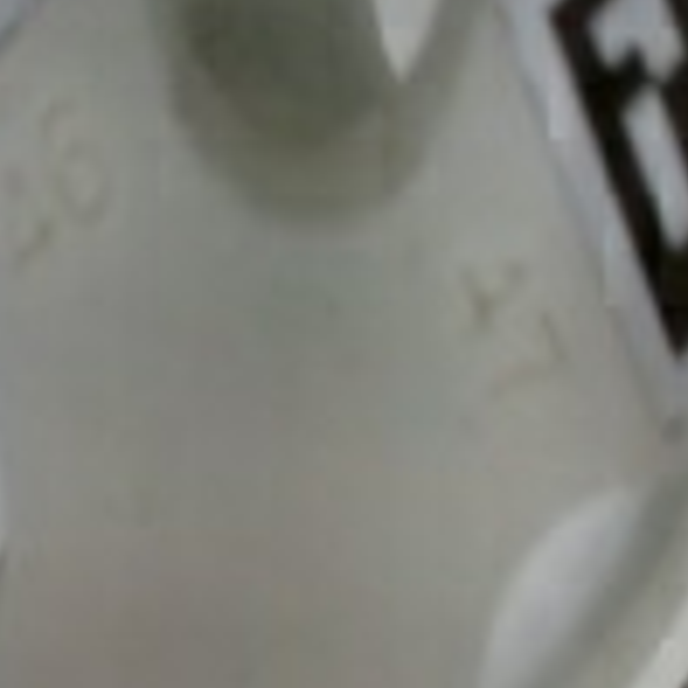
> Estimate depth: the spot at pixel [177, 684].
9.1cm
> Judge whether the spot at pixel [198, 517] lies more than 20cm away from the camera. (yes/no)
no
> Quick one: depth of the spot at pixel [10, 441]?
8.6cm
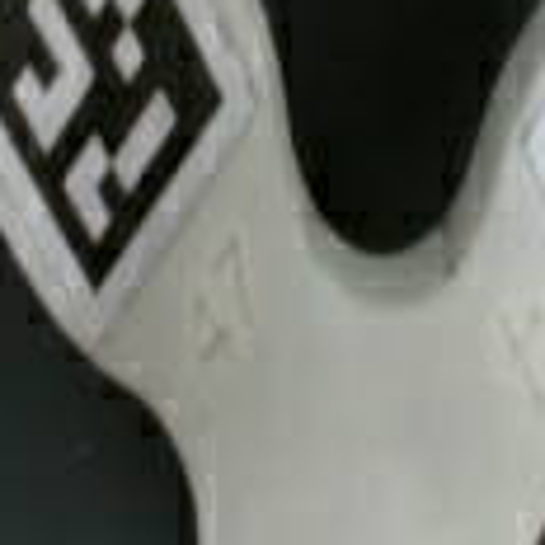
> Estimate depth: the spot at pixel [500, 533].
8.9cm
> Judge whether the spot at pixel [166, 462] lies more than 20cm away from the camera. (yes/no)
no
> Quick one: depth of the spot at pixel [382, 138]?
12.0cm
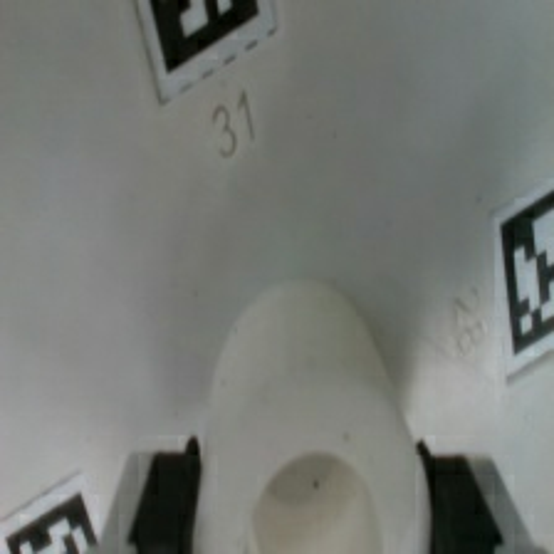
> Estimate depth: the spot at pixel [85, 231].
8.6cm
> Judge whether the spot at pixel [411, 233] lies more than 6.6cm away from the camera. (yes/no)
yes
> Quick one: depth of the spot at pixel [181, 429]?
9.9cm
